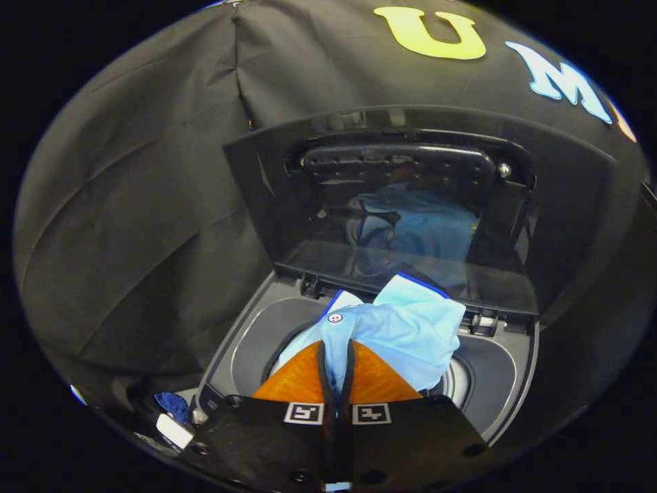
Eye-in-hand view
Find the distance between the lid at (419, 205) and the camera.
Answer: 6.7 inches.
How much further from the camera does the washing machine at (500, 384) appear to be than pixel (451, 409)?
Answer: 3.6 inches.
Work out how far pixel (361, 210) is from the camera's viewpoint.
Answer: 7.9 inches.
What depth would a depth sensor at the camera report for pixel (404, 129)?
Answer: 5.0 inches.
